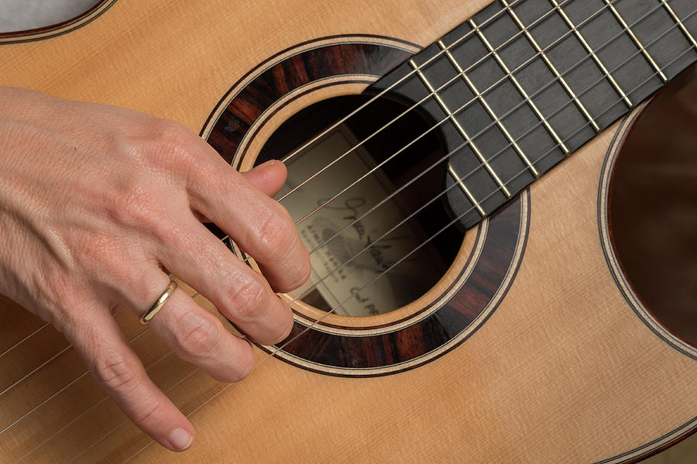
Of the two, the fret wire at (461, 132) and the gold wedding ring at (159, 303), the one nearest the camera is the gold wedding ring.
Pixel (590, 3) has a depth from the camera of 28.4 centimeters.
The distance from the camera to pixel (398, 148) is 32.0 centimeters.
Seen from the camera, pixel (19, 256) lies at a depth of 21.7 centimeters.
In camera coordinates, pixel (694, 108) has a depth of 35.4 centimeters.
The fret wire at (461, 132) and the gold wedding ring at (159, 303) sit about 13.9 centimeters from each other.
